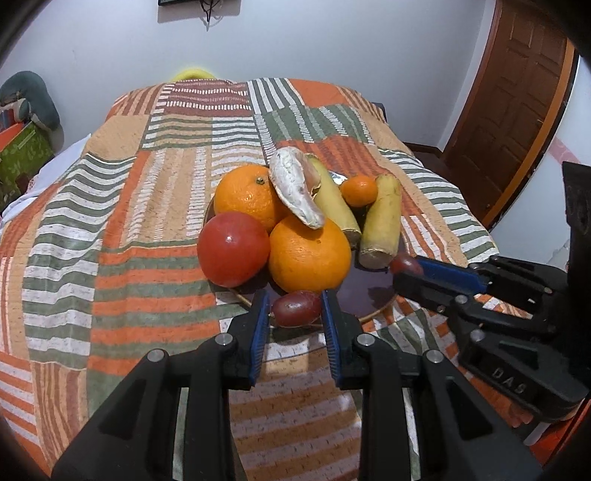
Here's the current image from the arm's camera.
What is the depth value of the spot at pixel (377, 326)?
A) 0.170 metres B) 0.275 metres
A
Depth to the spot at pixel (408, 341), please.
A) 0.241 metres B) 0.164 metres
B
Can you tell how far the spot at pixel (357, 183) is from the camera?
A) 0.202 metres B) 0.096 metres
A
